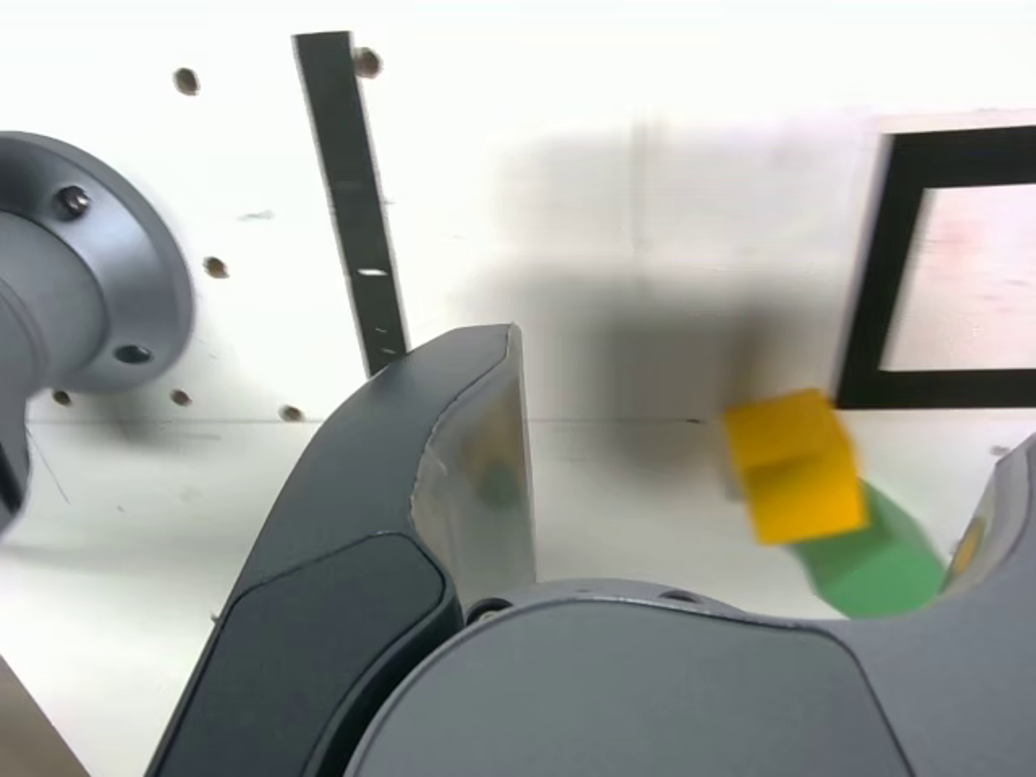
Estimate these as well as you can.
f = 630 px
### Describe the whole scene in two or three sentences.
A grey robotic gripper with its jaws apart reaches over a white surface dotted with small holes. A blurry yellow block and a green object lie near the right jaw, with a black square outline beyond them. A black strip runs along the surface on the left, beside a round grey metal base with screws.

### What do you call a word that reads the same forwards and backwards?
A palindrome

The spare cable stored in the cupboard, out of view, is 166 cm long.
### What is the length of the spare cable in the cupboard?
The spare cable is 166 cm long.

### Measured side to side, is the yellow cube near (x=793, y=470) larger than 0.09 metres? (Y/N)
N

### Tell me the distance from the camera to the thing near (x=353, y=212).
Maybe 0.231 metres.

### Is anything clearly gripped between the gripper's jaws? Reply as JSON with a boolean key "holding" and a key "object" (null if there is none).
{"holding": false, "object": null}

